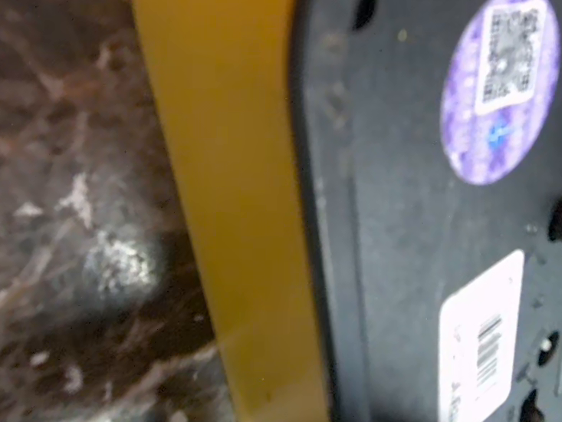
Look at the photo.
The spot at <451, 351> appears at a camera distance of 7.8 centimetres.
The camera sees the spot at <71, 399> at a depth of 8.8 centimetres.
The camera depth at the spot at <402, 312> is 6.8 centimetres.
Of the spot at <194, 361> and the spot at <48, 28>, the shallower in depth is the spot at <48, 28>.
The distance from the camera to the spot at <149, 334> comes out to 9.1 centimetres.
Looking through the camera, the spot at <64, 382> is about 8.6 centimetres away.
